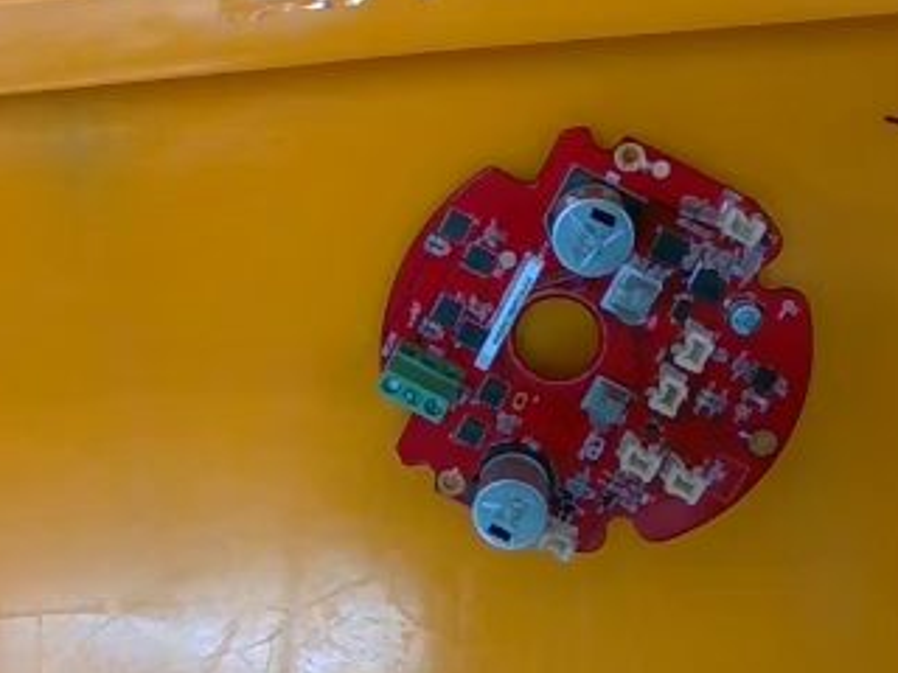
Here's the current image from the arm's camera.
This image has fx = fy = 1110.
the round red circuit board aperture needed: 0.091 metres
the round red circuit board observed depth: 0.235 metres
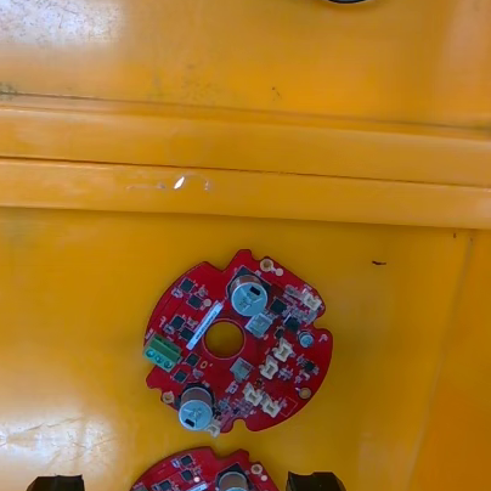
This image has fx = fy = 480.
the green block near [163, 353] aperture needed: 0.016 metres
the green block near [163, 353] observed depth: 0.224 metres
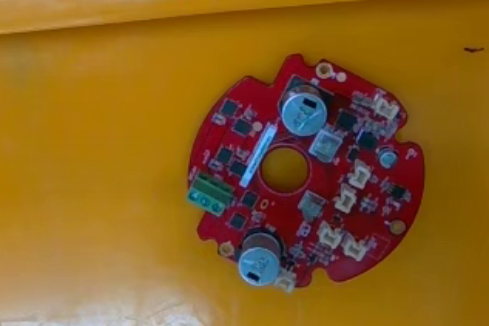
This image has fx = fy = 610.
the round red circuit board observed depth: 0.236 metres
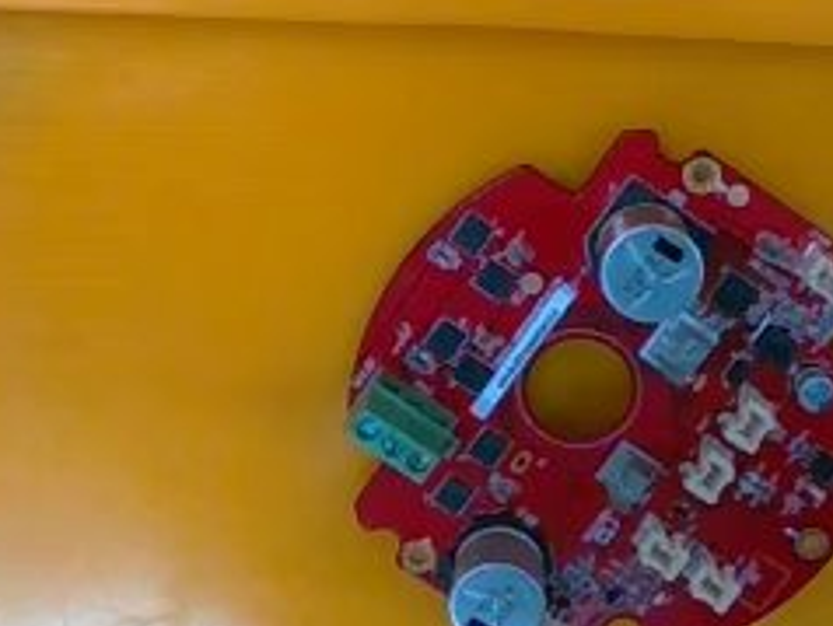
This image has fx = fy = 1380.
the green block near [404, 428] observed depth: 0.226 metres
